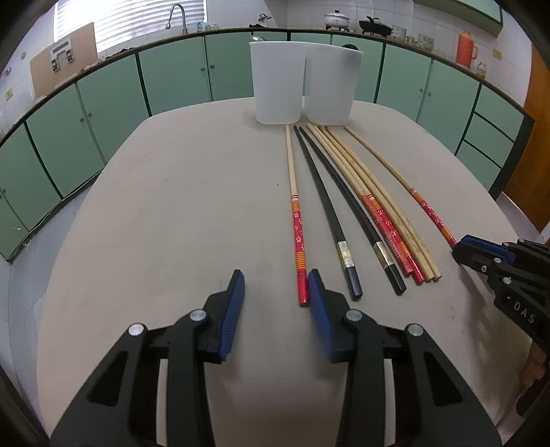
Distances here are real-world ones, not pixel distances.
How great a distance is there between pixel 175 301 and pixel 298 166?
16.2 cm

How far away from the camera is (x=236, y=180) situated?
0.191m

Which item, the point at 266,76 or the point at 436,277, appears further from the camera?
the point at 266,76

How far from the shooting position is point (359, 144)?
0.793ft

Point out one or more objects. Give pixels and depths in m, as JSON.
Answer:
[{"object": "beige worktop", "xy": [172, 206], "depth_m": 0.169}]

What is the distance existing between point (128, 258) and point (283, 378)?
13.7cm

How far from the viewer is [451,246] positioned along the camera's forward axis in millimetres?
137

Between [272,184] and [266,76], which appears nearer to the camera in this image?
[272,184]

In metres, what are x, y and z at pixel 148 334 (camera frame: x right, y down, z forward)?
(-0.052, 0.044, 0.066)

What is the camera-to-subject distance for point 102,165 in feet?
3.486

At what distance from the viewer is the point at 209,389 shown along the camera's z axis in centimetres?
8.2

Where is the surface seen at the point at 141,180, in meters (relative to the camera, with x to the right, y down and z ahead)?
(-0.150, -0.050, 0.197)

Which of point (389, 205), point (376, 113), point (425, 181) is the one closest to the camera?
point (389, 205)

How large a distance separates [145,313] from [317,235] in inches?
5.11

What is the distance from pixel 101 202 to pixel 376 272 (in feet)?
0.904

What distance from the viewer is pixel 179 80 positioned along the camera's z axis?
1.098 m

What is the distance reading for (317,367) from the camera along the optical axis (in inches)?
3.61

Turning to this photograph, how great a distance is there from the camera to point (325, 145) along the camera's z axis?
0.229 m
